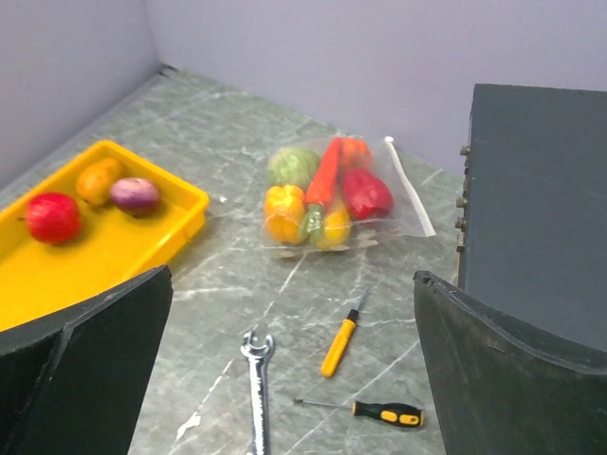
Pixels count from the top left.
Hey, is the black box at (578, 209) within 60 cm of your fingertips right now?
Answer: Yes
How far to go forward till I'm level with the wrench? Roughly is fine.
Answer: 10 cm
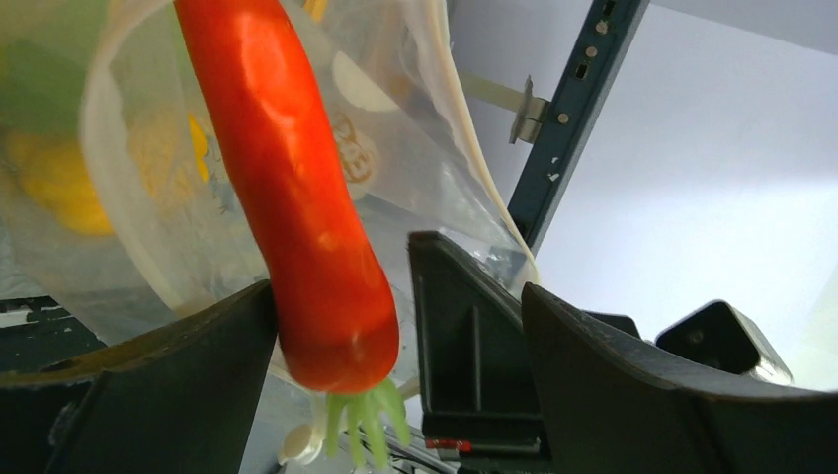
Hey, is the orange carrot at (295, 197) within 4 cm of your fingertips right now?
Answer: No
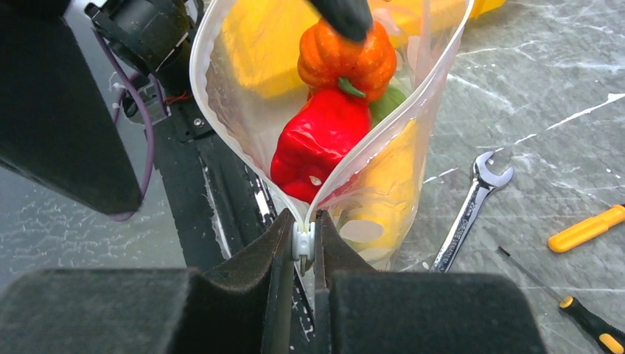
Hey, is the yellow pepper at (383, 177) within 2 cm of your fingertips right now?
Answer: No
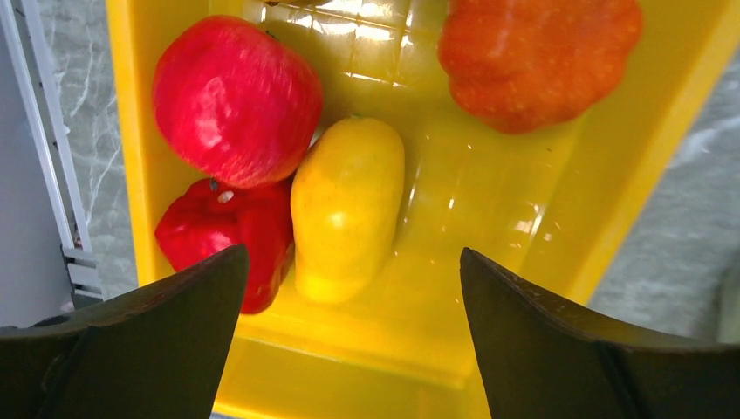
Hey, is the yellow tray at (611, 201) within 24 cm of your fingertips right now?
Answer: Yes
